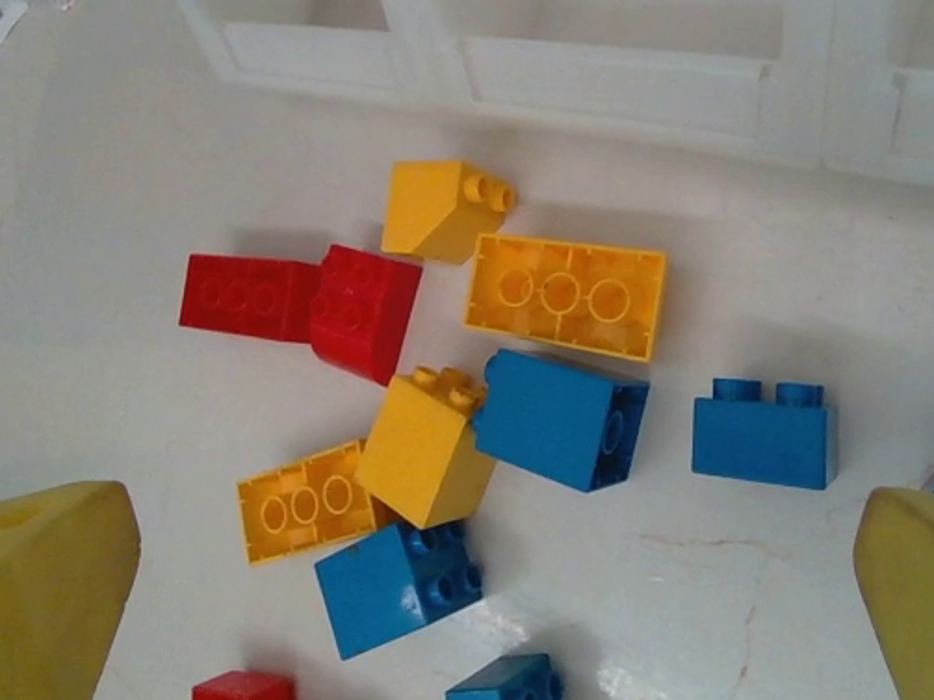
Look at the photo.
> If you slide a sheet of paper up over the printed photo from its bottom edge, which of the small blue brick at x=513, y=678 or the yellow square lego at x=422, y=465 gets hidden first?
The small blue brick
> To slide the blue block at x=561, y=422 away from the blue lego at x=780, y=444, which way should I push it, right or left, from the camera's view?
Left
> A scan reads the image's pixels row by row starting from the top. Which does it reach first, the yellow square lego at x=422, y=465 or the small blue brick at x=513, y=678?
The yellow square lego
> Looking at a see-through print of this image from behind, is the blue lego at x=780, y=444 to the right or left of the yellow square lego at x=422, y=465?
Left
